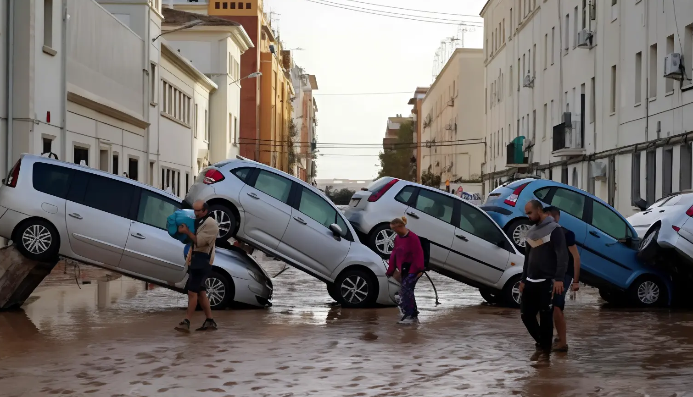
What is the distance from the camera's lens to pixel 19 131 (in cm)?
2269

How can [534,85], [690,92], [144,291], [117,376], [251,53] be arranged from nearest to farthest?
[117,376] < [144,291] < [690,92] < [534,85] < [251,53]

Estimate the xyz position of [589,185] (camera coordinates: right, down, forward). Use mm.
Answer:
(9208, -495, 37579)

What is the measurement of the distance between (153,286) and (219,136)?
39934 millimetres

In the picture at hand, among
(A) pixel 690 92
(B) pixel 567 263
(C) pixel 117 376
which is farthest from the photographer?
(A) pixel 690 92

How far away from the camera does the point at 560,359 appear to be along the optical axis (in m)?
10.1

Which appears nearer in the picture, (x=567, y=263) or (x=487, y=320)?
(x=567, y=263)

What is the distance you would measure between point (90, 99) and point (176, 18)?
29732mm

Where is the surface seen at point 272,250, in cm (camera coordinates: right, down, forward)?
(-112, 79, 1497)

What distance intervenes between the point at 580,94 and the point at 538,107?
850cm

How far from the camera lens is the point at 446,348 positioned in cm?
1091

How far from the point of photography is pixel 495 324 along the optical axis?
13583mm

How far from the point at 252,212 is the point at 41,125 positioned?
11.0 metres

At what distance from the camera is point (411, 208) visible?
1613 cm

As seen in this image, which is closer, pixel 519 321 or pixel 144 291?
pixel 519 321

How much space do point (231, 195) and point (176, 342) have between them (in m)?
4.12

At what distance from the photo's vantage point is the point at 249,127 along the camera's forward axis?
75921mm

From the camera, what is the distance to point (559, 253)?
1049 centimetres

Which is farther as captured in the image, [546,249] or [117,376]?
[546,249]

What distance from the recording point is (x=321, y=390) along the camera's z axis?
26.7 ft

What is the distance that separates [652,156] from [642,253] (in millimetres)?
13461

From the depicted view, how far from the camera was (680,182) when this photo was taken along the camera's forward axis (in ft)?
87.4

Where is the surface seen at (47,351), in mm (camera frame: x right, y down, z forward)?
(-3044, 1563, 10104)
